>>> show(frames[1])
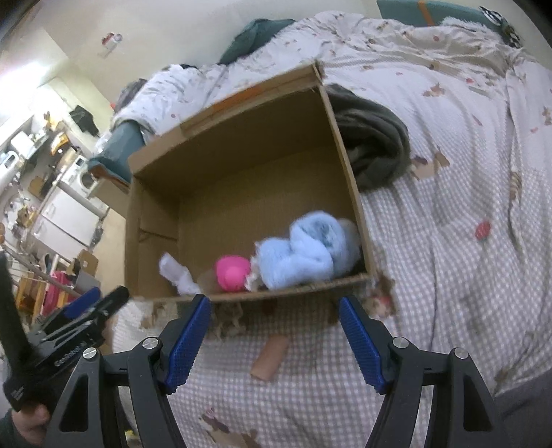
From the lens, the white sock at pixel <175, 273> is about 28.3 centimeters away.
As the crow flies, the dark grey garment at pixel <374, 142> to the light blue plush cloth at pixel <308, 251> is 17.7 centimeters.
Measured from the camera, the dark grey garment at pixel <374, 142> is 25.0 centimeters away.
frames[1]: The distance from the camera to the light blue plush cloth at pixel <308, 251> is 17.2 centimeters.
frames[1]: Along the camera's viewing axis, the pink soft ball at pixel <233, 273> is 24.2 centimeters out.
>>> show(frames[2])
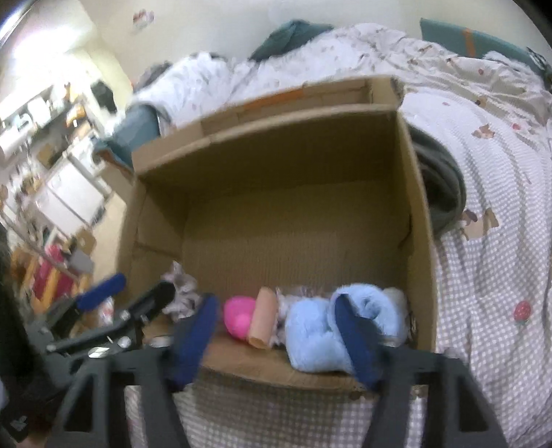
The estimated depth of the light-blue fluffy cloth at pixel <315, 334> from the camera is 13.1 centimeters.
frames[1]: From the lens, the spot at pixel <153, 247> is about 29.5 centimeters away.
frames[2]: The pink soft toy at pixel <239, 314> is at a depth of 19.6 centimeters.
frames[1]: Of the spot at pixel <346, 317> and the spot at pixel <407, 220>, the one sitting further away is the spot at pixel <407, 220>.
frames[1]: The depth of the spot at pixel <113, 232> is 183.6 centimeters.
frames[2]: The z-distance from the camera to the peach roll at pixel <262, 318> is 17.7 centimeters.
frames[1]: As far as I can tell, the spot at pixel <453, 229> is 19.1 centimeters from the camera.
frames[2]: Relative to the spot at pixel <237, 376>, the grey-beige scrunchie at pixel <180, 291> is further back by 12.9 centimeters.
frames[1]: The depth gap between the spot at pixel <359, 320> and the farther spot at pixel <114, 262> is 142.8 centimeters.
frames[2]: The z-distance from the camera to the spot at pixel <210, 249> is 27.8 centimeters.
